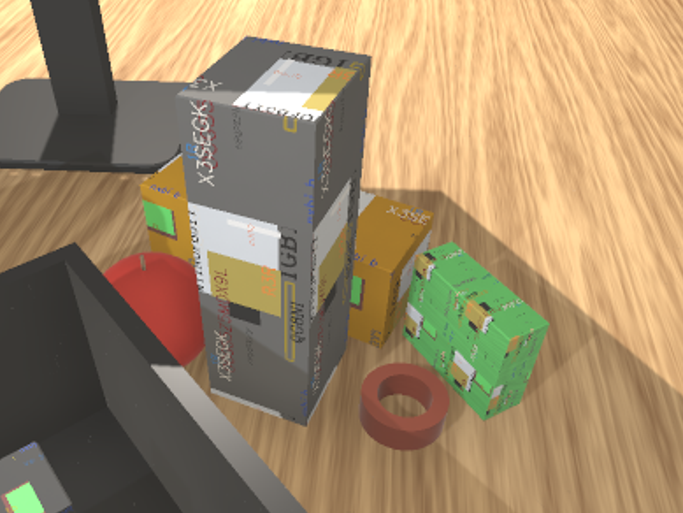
<question>what is distance of the box seen at (473, 329) to the camera
A. 23.1 centimeters
B. 13.6 centimeters
C. 66.4 centimeters
D. 39.2 centimeters</question>
<answer>D</answer>
<question>what is distance of the surface at (276, 348) to the camera
A. 36.4 centimeters
B. 17.4 centimeters</question>
<answer>A</answer>
<question>what is distance of the surface at (106, 385) to the camera
A. 37.2 centimeters
B. 58.5 centimeters
C. 23.6 centimeters
D. 15.0 centimeters</question>
<answer>A</answer>
<question>what is distance of the surface at (336, 313) to the camera
A. 39.4 centimeters
B. 67.9 centimeters
C. 117.1 centimeters
D. 22.8 centimeters</question>
<answer>A</answer>
<question>what is distance of the surface at (409, 229) to the camera
A. 44.2 centimeters
B. 30.5 centimeters
C. 21.1 centimeters</question>
<answer>A</answer>
